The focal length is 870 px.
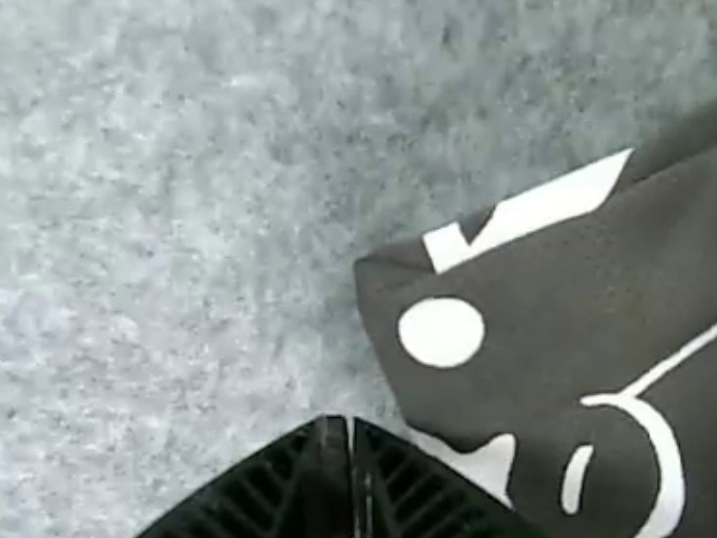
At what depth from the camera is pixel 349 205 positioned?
122 mm

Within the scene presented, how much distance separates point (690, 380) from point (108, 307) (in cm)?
8.4

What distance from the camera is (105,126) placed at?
12.1cm

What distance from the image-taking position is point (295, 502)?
4.35 inches

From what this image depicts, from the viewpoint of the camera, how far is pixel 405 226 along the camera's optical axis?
123mm

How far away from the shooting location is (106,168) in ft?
0.400

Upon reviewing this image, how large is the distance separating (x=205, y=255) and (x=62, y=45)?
33 mm

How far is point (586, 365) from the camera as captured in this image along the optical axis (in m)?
0.124

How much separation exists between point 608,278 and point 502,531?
4.0 centimetres

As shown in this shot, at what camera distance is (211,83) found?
0.389ft

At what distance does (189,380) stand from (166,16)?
0.051 meters

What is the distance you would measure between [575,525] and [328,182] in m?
0.062

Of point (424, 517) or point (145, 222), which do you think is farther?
point (145, 222)

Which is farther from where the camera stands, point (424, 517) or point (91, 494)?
point (91, 494)

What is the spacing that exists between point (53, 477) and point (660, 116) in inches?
4.04

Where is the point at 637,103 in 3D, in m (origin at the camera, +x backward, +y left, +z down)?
(-0.119, -0.038, -0.022)

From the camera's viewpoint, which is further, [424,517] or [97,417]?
[97,417]

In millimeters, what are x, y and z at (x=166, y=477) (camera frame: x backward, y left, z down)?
(-133, 29, 32)

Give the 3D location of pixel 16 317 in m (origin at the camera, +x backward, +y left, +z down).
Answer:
(-0.127, 0.049, 0.007)

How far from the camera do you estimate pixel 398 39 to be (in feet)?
0.385

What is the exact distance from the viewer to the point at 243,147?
120 millimetres
